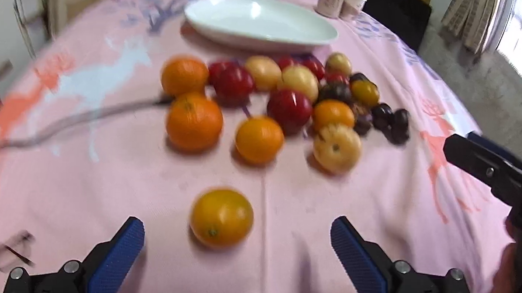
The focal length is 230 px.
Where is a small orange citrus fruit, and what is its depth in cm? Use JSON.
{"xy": [194, 119], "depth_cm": 15.9}
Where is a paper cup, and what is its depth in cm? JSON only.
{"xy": [353, 4], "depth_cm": 44.2}
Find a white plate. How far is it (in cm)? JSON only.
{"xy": [251, 22], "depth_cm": 35.5}
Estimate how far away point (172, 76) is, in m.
0.191
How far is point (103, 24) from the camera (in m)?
0.329
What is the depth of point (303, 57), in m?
0.296
